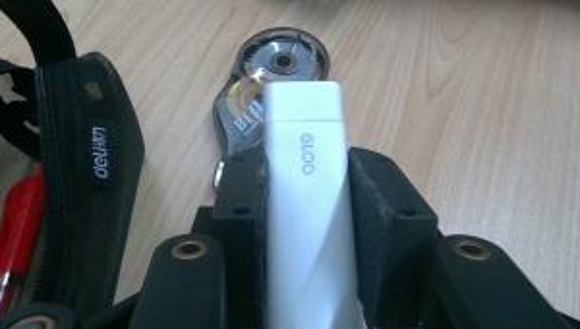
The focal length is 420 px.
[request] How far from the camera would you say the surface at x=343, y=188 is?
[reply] Around 98 millimeters
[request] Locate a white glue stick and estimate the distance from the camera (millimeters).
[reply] x=312, y=237, 93 millimeters
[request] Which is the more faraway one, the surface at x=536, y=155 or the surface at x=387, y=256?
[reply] The surface at x=536, y=155
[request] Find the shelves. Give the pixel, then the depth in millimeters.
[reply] This photo doesn't show any shelves.
